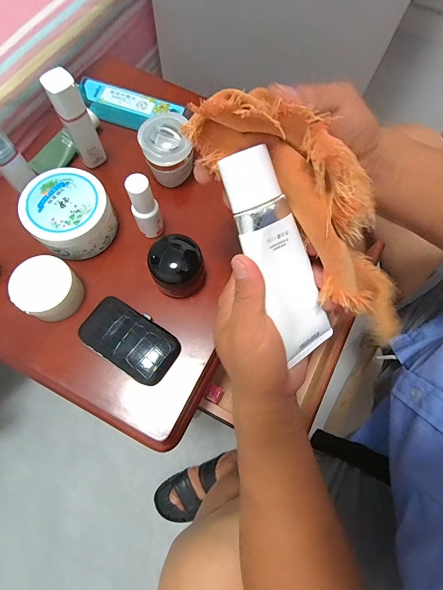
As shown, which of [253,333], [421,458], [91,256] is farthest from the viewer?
[91,256]

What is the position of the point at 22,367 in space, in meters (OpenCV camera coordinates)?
(-0.222, 0.081, 0.370)

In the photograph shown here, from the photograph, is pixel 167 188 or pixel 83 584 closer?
pixel 167 188

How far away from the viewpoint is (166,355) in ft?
1.207

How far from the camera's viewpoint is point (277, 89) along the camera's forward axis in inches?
8.65

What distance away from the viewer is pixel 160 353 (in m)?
0.366

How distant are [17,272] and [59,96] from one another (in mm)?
194

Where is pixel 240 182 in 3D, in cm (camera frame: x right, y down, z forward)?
(1.4, -8.1, 23.9)

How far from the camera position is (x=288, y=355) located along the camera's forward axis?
27.3cm

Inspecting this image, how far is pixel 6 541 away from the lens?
72.7 centimetres

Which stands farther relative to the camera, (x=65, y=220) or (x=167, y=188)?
(x=167, y=188)

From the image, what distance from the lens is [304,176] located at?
0.236 metres

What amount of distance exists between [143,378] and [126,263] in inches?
5.93

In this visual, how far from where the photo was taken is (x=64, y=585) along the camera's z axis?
69.9cm

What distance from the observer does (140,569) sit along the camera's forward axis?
28.09 inches

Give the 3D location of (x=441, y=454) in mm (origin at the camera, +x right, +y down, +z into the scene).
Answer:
(190, 138, 287)

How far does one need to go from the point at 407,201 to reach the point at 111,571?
2.900 feet

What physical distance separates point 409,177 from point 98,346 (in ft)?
1.134

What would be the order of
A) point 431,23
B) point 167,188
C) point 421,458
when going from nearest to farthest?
point 421,458, point 167,188, point 431,23

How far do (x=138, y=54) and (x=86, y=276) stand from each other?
1.648 feet

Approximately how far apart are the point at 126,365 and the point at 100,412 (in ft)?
0.208

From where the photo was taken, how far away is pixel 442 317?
0.489 m

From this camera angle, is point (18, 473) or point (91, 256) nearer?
point (91, 256)
